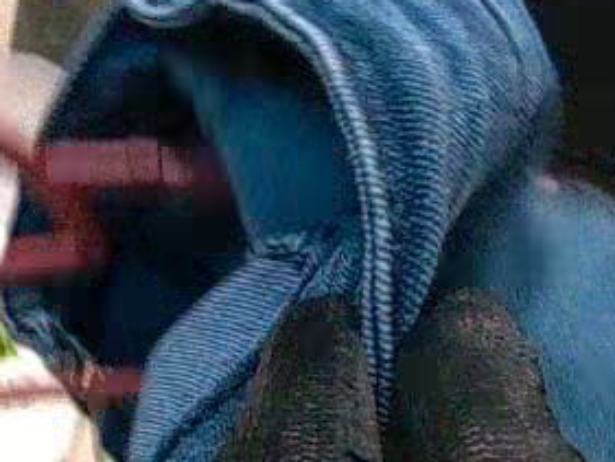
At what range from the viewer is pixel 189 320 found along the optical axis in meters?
0.11

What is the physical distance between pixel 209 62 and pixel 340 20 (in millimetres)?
28

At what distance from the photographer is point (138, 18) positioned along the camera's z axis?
5.46 inches

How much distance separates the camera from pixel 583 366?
0.407 ft

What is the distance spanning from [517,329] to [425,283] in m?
0.01

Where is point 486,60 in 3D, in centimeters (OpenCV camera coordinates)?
(2.3, -2.2, 11.4)

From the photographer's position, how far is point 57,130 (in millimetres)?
156

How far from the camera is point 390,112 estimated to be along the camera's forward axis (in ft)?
0.32

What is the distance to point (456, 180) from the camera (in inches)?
3.87

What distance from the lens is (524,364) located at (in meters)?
0.08

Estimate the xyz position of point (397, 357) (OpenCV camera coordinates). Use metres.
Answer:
(0.008, 0.012, 0.083)

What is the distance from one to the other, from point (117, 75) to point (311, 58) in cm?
5.9

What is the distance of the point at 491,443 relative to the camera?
6.6 cm

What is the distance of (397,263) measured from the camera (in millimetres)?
88

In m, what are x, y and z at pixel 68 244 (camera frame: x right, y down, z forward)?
(-0.045, 0.002, 0.167)

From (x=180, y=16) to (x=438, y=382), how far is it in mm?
72

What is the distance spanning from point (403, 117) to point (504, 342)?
0.092ft
